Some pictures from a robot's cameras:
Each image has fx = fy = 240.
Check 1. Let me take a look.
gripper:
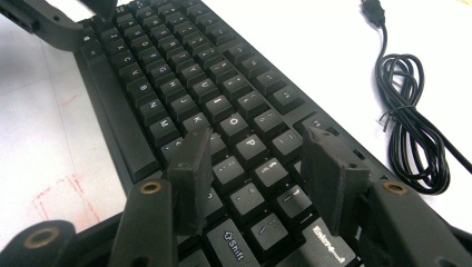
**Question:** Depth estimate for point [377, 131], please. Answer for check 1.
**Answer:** 16.9 cm

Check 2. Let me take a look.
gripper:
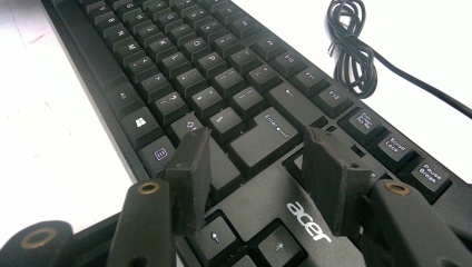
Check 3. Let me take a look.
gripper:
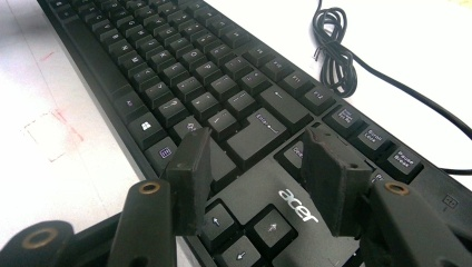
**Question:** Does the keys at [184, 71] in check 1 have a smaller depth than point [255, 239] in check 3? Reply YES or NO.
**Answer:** NO

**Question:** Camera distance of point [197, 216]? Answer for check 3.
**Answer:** 7.7 cm

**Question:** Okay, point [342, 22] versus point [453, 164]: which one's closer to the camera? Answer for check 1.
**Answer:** Point [453, 164]

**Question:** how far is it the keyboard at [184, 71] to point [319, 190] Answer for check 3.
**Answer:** 12.7 cm

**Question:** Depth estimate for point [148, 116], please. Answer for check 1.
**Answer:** 15.7 cm

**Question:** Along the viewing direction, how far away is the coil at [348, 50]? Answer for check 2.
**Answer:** 18.2 cm

